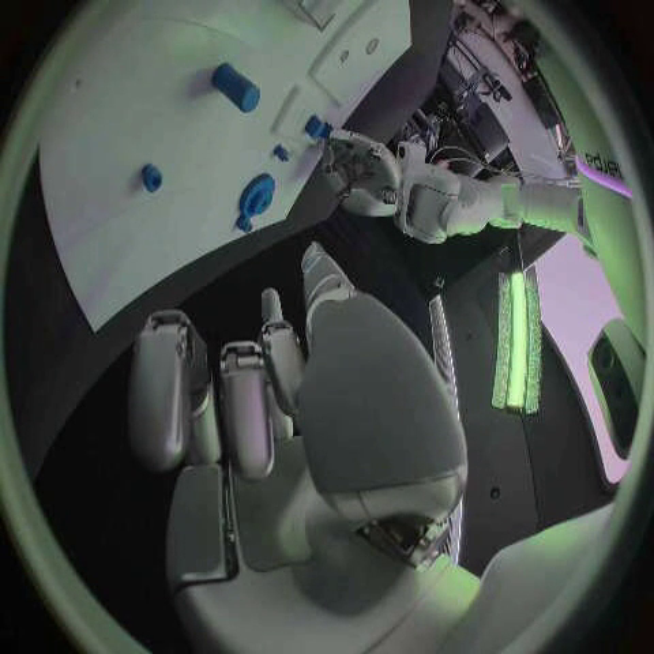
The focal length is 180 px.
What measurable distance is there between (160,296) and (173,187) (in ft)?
0.493

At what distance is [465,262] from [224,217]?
2.922 m

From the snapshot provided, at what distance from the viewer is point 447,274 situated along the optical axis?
7.267 ft

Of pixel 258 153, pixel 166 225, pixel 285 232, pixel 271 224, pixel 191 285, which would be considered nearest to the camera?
pixel 166 225

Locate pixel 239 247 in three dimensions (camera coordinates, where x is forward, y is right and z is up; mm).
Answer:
(331, -165, 126)

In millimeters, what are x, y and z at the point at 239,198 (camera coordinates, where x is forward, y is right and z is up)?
(214, -114, 141)

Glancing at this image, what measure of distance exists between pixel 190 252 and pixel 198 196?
75 mm

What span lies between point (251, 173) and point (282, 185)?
0.325ft

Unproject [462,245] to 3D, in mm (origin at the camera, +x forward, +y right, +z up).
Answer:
(2038, 1961, 903)

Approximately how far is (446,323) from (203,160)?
2.462 m

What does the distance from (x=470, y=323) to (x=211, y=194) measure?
91.63 inches

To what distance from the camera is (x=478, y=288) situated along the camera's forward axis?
1803mm

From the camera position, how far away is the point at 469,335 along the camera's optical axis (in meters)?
1.600

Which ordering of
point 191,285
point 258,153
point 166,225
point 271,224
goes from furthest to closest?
point 271,224 → point 191,285 → point 258,153 → point 166,225

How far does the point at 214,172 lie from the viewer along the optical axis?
14.5 centimetres

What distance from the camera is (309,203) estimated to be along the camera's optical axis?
46.4cm

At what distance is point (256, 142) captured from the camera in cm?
16.1

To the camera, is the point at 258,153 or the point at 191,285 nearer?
the point at 258,153

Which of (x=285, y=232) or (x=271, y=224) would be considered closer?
(x=271, y=224)

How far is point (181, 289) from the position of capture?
247 mm

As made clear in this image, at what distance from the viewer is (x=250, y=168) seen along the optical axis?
0.187 metres

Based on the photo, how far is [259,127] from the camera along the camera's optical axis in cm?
14.5

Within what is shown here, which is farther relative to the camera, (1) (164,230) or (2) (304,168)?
(2) (304,168)
